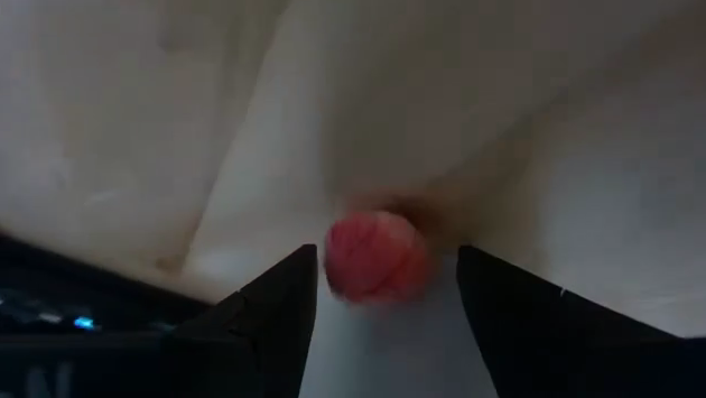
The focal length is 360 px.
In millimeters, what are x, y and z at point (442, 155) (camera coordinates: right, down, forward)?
(20, -10, 80)

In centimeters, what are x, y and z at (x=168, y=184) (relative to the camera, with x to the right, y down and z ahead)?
(-5.8, -0.5, 11.5)

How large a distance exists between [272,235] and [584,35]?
0.107 metres

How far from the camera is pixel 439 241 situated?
0.110 m

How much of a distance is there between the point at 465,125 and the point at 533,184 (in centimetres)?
2.4

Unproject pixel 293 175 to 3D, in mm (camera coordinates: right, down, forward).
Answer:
(-16, -6, 97)

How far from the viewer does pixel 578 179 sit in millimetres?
78

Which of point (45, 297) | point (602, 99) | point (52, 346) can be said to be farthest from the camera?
point (45, 297)

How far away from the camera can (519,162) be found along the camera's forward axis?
0.077m

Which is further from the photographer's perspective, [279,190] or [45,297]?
[45,297]

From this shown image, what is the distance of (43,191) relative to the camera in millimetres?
138

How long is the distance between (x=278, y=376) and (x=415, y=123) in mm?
56

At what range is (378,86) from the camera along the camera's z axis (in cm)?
6.8

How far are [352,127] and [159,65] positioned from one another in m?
0.042

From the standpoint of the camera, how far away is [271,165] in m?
0.095

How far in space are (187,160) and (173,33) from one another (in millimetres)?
42

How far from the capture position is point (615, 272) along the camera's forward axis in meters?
0.107

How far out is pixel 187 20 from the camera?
64 mm

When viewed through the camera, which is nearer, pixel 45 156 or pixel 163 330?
pixel 45 156

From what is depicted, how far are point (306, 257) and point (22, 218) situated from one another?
0.157 meters

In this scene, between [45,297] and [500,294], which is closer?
[500,294]

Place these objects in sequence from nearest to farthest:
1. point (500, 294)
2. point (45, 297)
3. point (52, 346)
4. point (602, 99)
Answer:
point (52, 346), point (602, 99), point (500, 294), point (45, 297)

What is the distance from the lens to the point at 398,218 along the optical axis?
0.319 ft
